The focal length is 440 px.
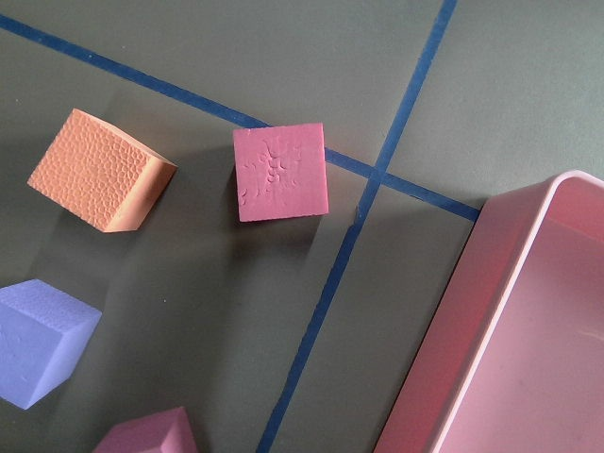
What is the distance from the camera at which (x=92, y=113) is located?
0.35m

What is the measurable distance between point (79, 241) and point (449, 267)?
11.82 inches

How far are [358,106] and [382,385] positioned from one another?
228 millimetres

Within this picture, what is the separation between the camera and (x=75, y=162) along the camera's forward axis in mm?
291

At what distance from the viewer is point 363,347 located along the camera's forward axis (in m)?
0.36

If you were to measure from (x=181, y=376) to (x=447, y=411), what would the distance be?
8.21 inches

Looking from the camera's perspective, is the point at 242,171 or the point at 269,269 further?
the point at 269,269

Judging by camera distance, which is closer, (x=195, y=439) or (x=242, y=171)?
(x=242, y=171)

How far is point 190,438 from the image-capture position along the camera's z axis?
35.0 cm

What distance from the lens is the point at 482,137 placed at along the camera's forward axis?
1.158ft

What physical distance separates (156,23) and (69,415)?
0.33m

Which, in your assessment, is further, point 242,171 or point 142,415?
point 142,415

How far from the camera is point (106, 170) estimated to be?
0.29 m

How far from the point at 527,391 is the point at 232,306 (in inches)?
9.87

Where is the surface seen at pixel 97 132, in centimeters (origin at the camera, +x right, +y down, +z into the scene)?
(-13.7, -6.2, 29.1)

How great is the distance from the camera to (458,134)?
0.35 m

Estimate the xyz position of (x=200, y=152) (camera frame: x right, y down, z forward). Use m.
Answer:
(-0.082, -0.058, 0.350)

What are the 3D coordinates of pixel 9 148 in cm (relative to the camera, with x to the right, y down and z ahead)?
(-23.5, -6.1, 34.8)

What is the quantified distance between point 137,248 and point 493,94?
0.31m

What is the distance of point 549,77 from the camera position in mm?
352

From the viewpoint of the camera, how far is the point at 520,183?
0.35 meters
